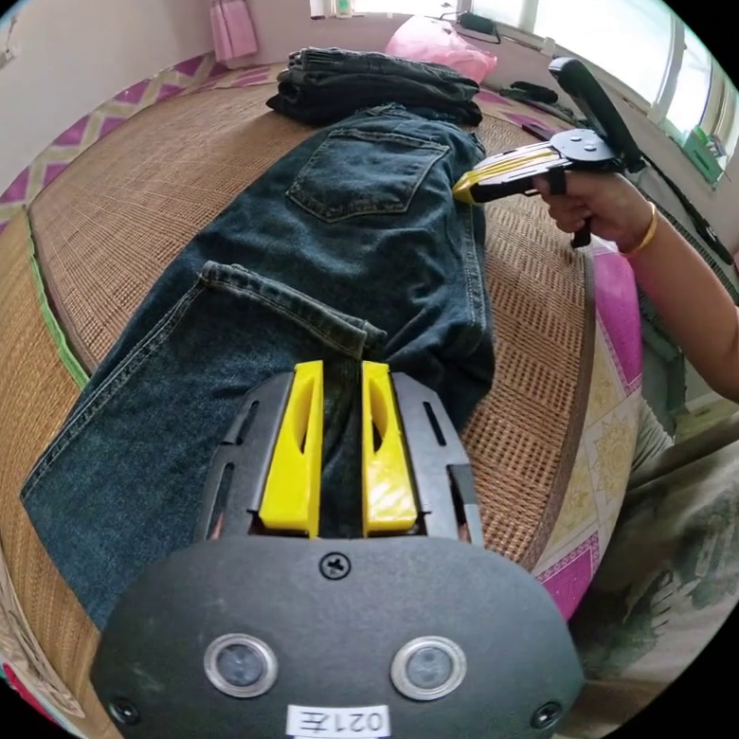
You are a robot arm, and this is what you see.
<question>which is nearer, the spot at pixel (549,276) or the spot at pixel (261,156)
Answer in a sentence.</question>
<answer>The spot at pixel (549,276) is nearer the lens.</answer>
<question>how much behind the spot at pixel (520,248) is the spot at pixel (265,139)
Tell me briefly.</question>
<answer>By about 9.5 centimetres.</answer>
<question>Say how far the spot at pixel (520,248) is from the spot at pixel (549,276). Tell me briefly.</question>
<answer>Close to 6.7 centimetres.</answer>
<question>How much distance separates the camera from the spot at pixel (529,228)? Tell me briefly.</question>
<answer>Roughly 40.9 centimetres.</answer>
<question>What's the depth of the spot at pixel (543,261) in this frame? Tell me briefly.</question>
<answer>Approximately 38.0 centimetres.</answer>
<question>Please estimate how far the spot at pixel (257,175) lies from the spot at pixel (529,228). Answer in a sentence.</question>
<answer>It's about 53.3 centimetres.</answer>
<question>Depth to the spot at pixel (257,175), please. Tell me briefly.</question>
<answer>Roughly 41.5 centimetres.</answer>
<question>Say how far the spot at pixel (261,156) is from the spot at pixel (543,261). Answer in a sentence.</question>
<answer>I'd say 60.6 centimetres.</answer>
